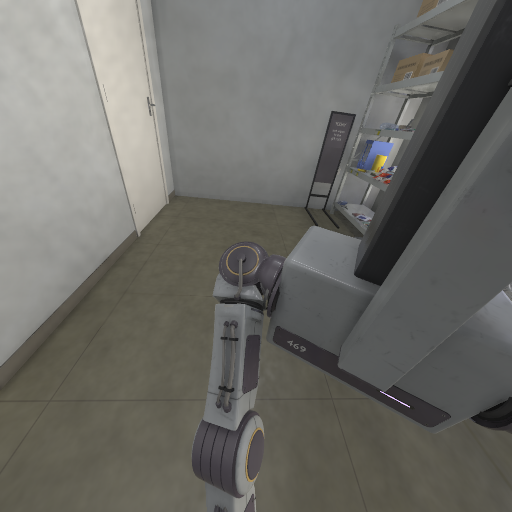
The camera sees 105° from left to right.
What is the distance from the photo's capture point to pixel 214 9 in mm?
1841

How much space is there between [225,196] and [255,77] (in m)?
1.37

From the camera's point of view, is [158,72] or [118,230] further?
[158,72]

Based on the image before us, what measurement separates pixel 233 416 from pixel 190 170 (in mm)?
2867

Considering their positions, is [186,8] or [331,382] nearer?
[331,382]

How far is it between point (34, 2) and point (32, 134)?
1.807 ft

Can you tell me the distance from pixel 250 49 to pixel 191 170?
4.614 feet

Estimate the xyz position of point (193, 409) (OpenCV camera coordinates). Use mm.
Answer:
(-263, 646, 825)

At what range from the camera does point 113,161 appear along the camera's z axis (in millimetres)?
1427

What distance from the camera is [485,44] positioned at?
0.14 meters

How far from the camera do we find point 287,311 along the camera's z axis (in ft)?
1.07

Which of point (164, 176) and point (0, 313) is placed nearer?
point (0, 313)

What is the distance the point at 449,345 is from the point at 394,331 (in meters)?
0.09

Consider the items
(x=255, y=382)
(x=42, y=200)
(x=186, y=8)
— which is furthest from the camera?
(x=186, y=8)

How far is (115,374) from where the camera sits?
898 millimetres

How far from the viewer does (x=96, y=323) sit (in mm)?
1089

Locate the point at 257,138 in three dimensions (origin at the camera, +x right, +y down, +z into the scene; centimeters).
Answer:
(1.9, -147.1, 245.7)

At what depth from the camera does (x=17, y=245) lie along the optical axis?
33.01 inches

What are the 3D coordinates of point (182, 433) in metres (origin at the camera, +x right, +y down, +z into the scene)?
(-0.285, 0.688, 0.761)

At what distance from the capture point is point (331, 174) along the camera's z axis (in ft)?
8.76

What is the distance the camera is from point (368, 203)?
3020 millimetres

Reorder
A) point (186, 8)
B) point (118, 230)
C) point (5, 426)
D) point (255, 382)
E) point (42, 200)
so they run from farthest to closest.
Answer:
1. point (186, 8)
2. point (118, 230)
3. point (42, 200)
4. point (5, 426)
5. point (255, 382)

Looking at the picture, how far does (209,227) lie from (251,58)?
1.81 meters
